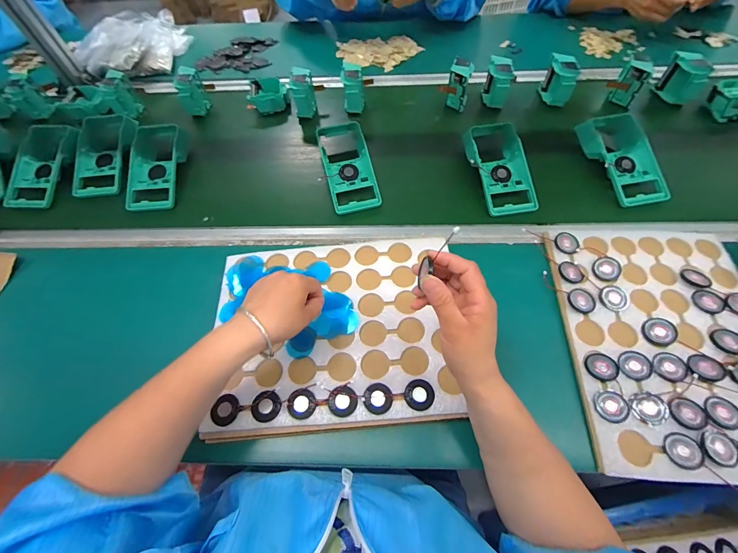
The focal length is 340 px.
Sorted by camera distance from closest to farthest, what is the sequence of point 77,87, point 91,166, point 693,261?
point 693,261 → point 91,166 → point 77,87

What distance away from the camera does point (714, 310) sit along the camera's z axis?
1.437ft

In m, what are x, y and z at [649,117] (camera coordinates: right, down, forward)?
(0.619, -0.351, 0.741)

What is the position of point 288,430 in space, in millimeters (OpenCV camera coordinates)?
(-91, 175, 380)

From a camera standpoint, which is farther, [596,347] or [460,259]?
[596,347]

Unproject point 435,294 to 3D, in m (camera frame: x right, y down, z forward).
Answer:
(0.061, 0.016, 0.309)

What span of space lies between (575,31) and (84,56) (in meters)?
1.22

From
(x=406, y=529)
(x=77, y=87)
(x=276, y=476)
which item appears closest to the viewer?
(x=406, y=529)

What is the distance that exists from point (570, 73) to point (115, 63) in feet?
3.27

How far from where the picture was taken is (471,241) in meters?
0.52

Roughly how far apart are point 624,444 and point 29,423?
0.76 m

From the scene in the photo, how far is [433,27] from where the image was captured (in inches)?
37.23

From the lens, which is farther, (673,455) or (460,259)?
(673,455)

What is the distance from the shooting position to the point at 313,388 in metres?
0.40

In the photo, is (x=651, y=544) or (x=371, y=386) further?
(x=651, y=544)

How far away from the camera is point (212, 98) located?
0.75 m

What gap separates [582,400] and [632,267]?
0.706 ft

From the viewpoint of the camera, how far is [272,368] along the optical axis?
0.42m

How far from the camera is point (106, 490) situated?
0.27m

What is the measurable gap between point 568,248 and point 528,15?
85.0 centimetres

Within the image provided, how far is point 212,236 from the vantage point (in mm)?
558

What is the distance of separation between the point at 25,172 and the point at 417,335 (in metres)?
0.79

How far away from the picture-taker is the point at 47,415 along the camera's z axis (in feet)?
1.57
